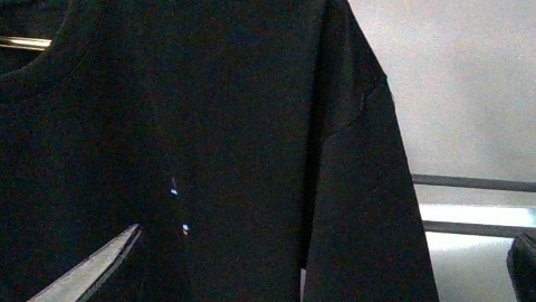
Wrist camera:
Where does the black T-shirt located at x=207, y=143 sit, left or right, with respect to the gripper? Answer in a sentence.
With respect to the fingers, the black T-shirt located at x=207, y=143 is located on the left.
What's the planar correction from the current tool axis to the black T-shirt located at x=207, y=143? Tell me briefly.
Shift 0.061 m to the left and 0.073 m down.
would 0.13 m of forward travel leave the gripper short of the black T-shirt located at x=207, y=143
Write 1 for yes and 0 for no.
1
